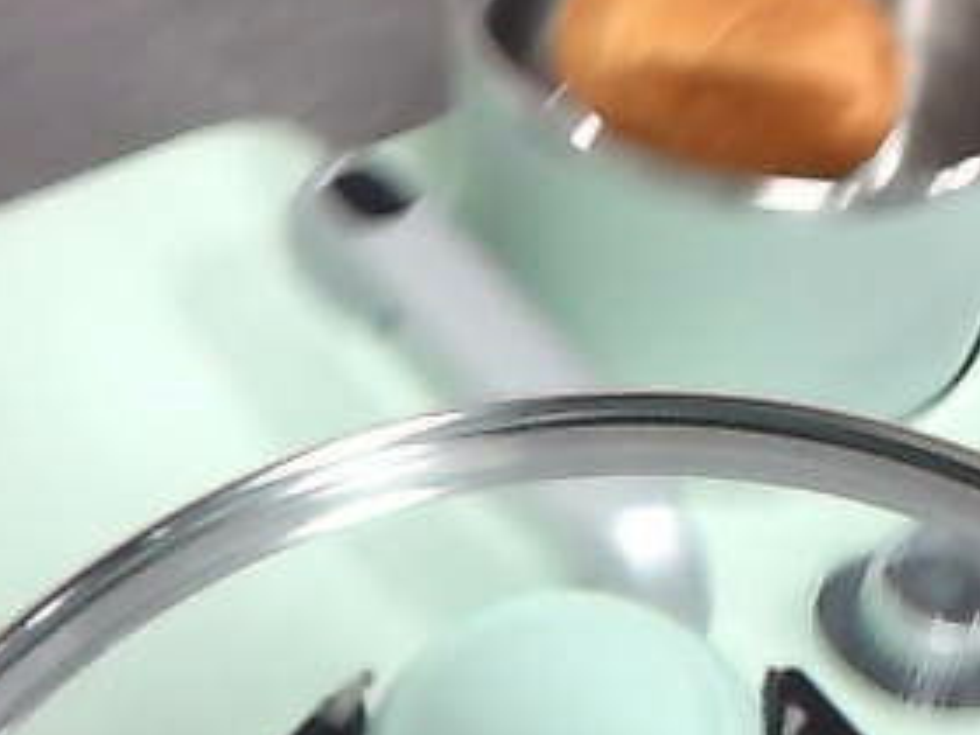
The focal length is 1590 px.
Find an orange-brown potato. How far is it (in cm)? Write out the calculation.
Position in the image: (729, 54)
Edges: (559, 19), (906, 89)
Span in the image = √((906 − 559)² + (89 − 19)²) = 354 px
Real span ≈ 8.9 cm
Distance from the camera = focal length × real span / span in the image = 1590 × 8.9 / 354 = 40.0 cm
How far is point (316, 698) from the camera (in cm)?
31.3
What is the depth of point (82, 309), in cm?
38.5
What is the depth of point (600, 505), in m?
0.32
